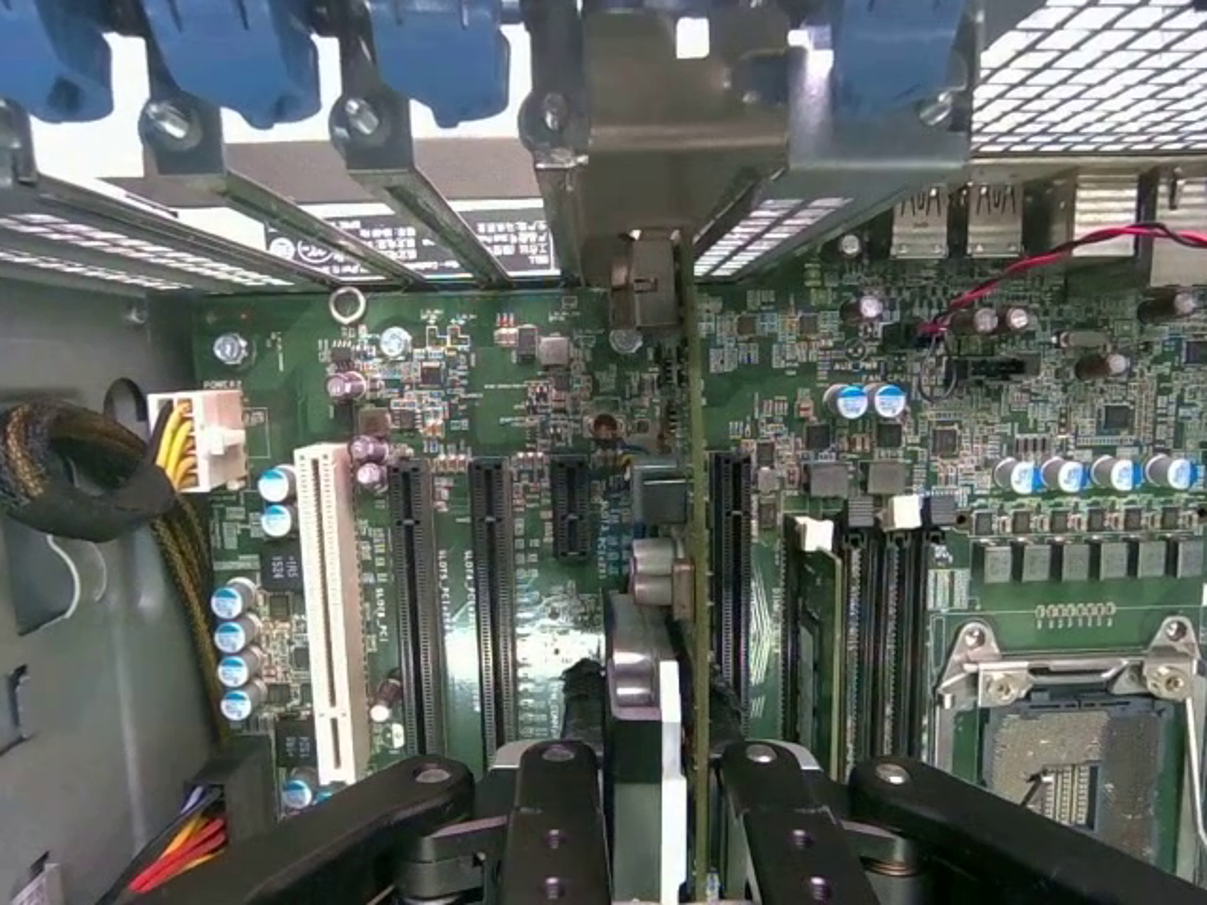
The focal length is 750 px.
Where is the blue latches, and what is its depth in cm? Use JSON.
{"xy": [248, 55], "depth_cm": 6.6}
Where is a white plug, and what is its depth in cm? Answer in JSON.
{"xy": [197, 430], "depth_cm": 16.6}
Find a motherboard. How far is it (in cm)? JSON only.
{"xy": [1055, 493], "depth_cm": 19.5}
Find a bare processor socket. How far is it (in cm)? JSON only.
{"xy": [1074, 734], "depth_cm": 20.2}
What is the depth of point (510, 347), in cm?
18.9
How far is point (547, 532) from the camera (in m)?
0.194
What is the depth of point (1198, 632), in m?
0.201
